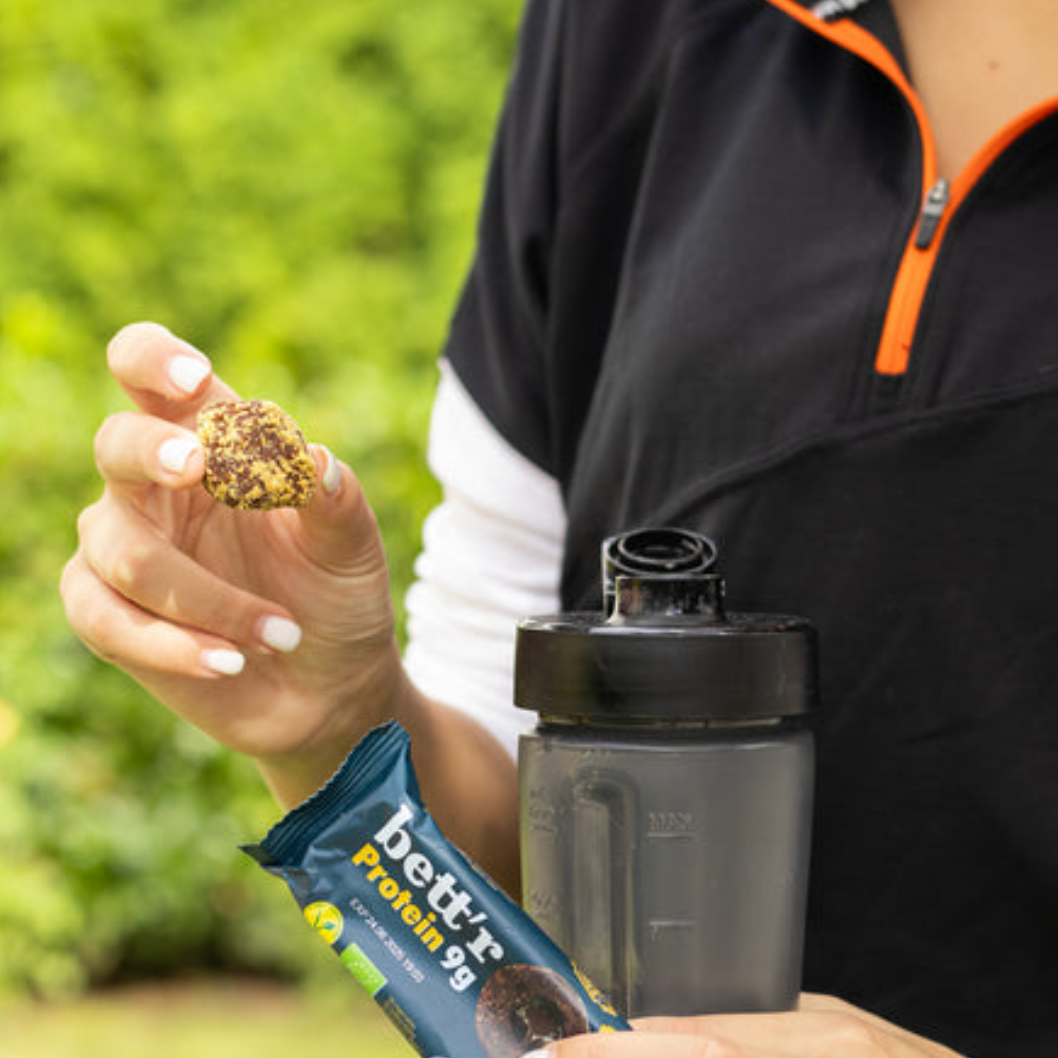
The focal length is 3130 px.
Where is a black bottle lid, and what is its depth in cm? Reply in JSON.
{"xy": [665, 645], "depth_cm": 74.1}
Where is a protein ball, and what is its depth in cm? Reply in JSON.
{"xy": [254, 456], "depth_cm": 80.1}
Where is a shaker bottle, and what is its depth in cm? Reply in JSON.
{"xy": [662, 930], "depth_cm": 76.9}
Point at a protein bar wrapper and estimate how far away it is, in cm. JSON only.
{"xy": [468, 988], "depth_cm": 74.9}
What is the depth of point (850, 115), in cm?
86.8
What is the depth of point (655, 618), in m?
0.760
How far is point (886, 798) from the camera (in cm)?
85.7
